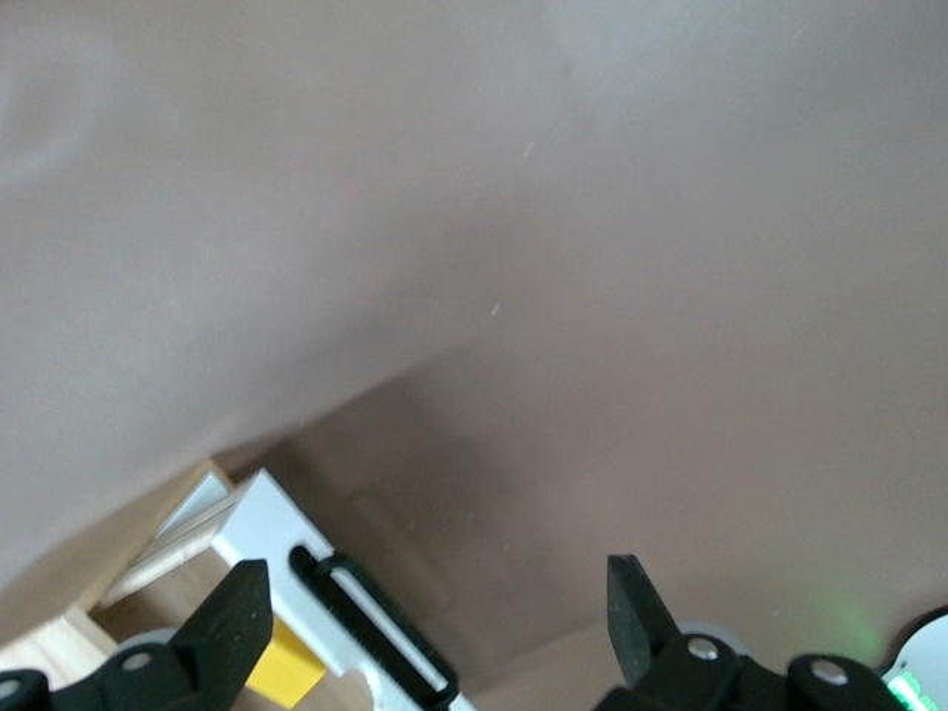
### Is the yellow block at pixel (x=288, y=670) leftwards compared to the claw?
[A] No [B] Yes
B

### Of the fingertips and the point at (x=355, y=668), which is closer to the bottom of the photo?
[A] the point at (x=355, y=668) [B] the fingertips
A

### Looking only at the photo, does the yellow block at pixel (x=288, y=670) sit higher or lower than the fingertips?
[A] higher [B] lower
B

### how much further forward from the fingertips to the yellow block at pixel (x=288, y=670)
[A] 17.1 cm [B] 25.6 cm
B

